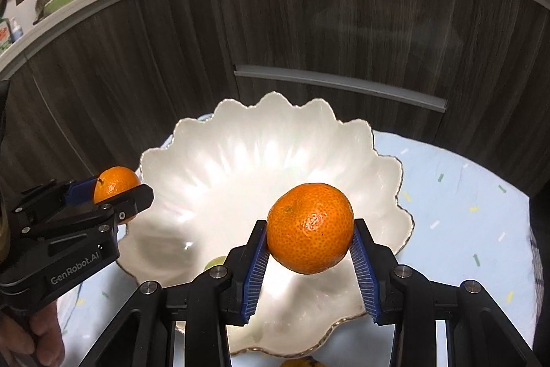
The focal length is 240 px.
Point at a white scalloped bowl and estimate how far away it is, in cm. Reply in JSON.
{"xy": [223, 169], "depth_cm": 29.1}
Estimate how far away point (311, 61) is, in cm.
55.1
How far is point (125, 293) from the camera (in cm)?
18.3
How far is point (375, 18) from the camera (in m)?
0.420
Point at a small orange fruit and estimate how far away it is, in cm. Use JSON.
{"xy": [311, 220], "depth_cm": 9.9}
